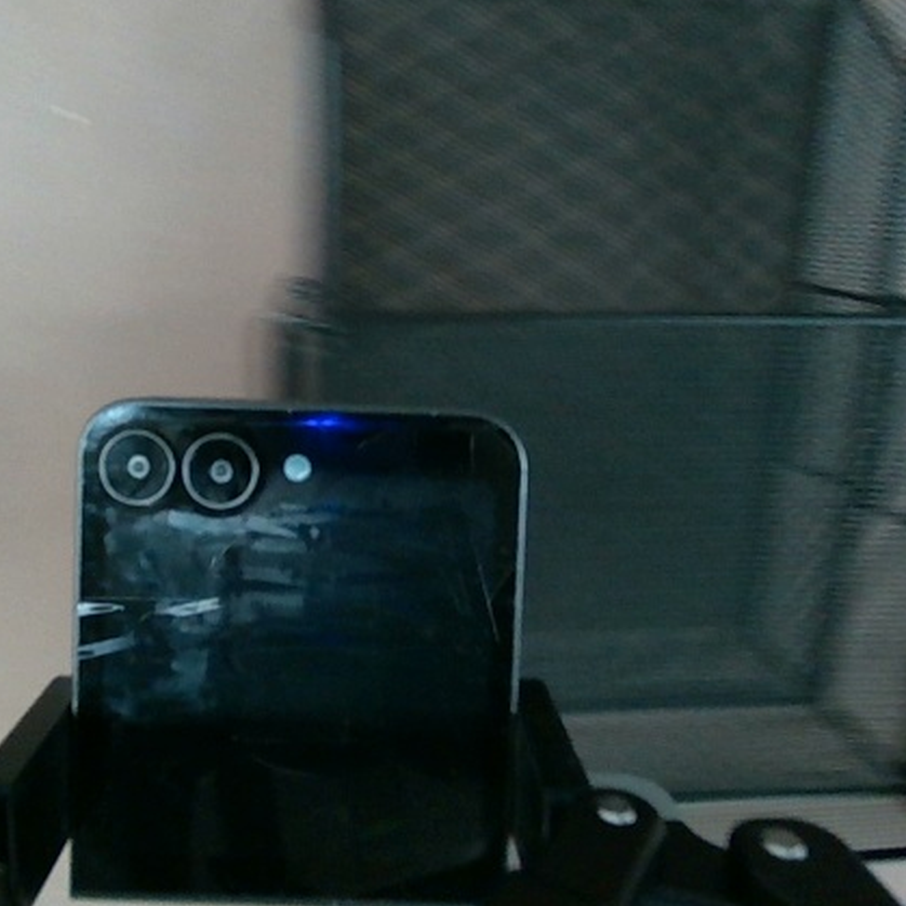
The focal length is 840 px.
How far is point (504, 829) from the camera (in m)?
0.145
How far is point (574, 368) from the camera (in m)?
0.403
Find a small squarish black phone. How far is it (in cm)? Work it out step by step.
Position in the image: (299, 589)
Opposite edges: (75, 647), (514, 658)
Apparent size = sqrt((514 - 75)**2 + (658 - 647)**2) = 439 px
True size ~ 7.6 cm
Distance = focal length * true size / apparent size = 840 * 7.6 / 439 = 14.5 cm
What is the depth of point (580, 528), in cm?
42.2
